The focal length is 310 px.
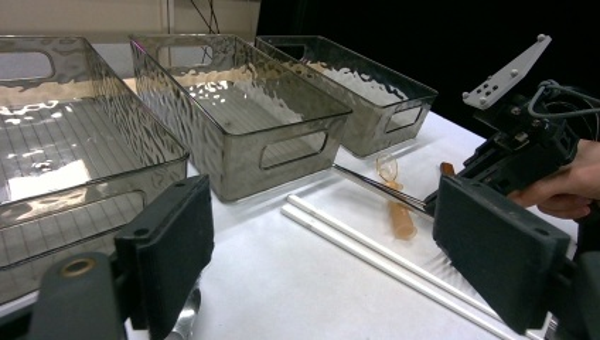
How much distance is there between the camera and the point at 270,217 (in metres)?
0.29

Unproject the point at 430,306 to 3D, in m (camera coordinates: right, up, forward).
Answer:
(0.105, -0.109, 0.245)

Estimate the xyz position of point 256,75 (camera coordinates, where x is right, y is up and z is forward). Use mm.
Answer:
(-64, 140, 454)

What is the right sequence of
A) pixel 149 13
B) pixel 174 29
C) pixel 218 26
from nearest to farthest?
pixel 149 13 → pixel 174 29 → pixel 218 26

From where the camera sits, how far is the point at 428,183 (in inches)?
15.32

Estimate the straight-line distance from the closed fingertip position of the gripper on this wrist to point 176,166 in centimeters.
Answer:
13.3

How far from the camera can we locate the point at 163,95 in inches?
13.33

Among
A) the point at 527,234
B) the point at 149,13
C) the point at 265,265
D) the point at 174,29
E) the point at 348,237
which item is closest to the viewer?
the point at 527,234

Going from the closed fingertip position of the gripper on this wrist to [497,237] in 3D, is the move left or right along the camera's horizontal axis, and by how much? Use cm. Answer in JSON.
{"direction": "right", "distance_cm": 3.9}

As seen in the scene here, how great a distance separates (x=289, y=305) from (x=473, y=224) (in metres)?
0.17

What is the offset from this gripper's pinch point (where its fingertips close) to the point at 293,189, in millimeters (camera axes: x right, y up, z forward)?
(-16, -12, 214)

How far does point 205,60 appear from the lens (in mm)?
468

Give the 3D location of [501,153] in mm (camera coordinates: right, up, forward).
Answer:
(189, 16, 286)

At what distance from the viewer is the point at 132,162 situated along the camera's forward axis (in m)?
0.30

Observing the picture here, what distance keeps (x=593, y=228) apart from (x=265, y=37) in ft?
1.54

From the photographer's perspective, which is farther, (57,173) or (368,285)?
(57,173)

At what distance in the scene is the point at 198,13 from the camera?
1.16 m

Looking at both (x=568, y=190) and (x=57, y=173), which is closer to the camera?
(x=568, y=190)

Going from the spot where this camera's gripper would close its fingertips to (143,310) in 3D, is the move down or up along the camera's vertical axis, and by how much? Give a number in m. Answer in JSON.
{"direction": "down", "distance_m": 0.023}

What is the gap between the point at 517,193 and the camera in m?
0.26

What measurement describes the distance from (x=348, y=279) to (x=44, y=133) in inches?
13.11

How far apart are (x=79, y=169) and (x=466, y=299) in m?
0.36

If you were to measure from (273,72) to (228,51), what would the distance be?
0.11 metres

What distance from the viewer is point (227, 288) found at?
8.76 inches

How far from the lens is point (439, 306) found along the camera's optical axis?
246mm

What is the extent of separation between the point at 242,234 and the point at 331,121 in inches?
5.58
